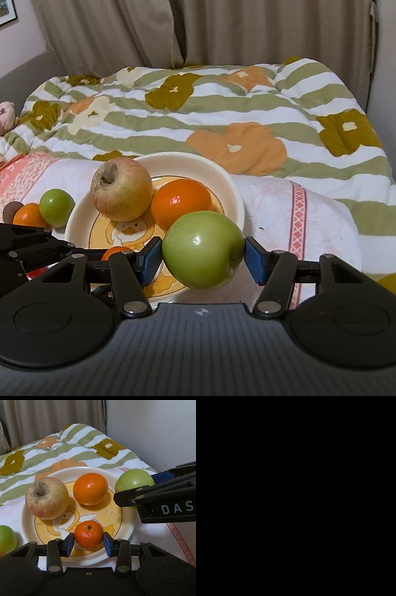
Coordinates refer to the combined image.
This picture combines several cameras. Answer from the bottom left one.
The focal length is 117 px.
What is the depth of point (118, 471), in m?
0.277
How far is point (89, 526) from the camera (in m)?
0.139
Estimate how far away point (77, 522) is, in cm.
19.7
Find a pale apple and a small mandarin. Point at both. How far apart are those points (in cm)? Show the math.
Pale apple: at (47, 497), depth ≈ 15.9 cm
Small mandarin: at (88, 534), depth ≈ 13.4 cm
Offset in the image plane ≈ 7.5 cm
Depth offset = 15.9 − 13.4 = 2.5 cm
Total distance = √(offset in the image plane² + depth offset²) = √(7.5² + 2.5²) = 7.9 cm
